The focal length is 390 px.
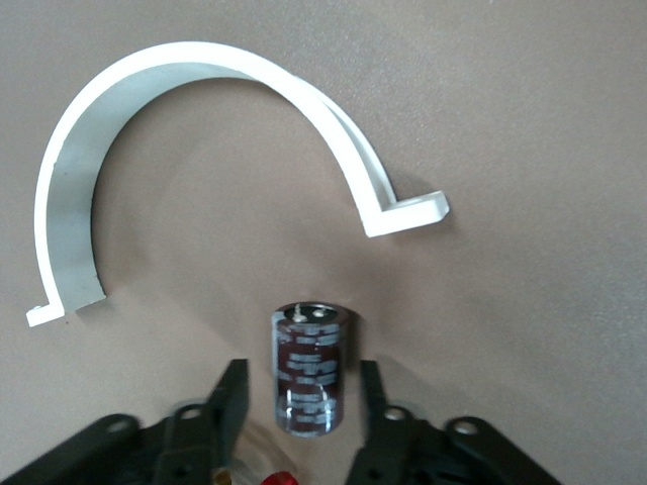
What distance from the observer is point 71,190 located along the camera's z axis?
180 millimetres

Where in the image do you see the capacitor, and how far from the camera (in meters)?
(311,369), 0.146 meters

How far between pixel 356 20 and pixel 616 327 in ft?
0.478

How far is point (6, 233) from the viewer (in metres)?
0.215

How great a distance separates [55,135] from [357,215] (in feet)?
0.431

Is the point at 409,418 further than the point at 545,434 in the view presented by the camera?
No

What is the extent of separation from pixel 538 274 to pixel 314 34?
12.3 cm

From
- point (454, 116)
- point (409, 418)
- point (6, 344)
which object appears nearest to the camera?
point (409, 418)

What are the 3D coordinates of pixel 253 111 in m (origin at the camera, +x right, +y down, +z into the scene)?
(-0.030, -0.056, 0.162)

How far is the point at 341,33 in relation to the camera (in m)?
0.146

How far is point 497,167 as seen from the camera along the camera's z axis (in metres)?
0.140

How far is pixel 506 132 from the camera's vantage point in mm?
137

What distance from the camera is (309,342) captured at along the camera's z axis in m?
0.144

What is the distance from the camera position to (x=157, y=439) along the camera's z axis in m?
0.111

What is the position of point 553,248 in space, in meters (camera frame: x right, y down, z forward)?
(0.081, 0.000, 0.139)

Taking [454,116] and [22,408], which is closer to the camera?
[454,116]

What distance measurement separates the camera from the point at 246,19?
15.5 cm

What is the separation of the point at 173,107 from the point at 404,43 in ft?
0.333
